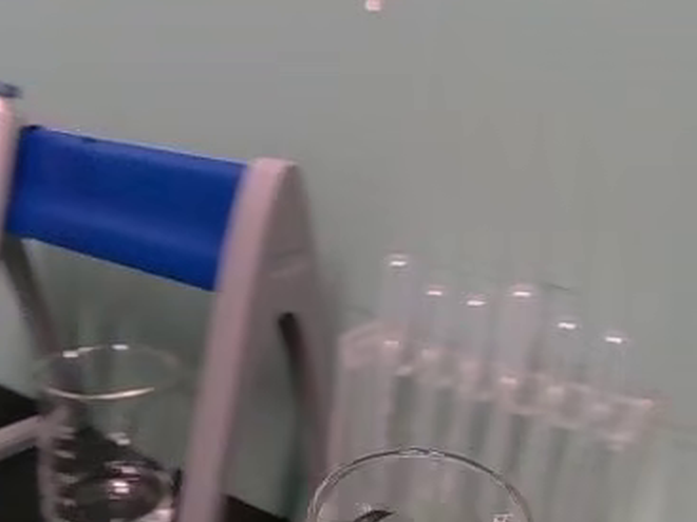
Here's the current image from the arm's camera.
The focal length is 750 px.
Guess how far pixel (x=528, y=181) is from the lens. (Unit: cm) 39.9cm
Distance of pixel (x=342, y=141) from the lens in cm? 46.4cm
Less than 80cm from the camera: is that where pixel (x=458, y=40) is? yes
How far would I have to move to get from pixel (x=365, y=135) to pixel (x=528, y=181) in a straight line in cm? 10.6cm
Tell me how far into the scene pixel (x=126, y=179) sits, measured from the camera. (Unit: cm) 43.7cm
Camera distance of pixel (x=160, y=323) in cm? 59.9cm
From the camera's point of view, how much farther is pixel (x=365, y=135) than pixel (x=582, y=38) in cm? 8.2cm
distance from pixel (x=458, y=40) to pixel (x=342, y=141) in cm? 9.5cm
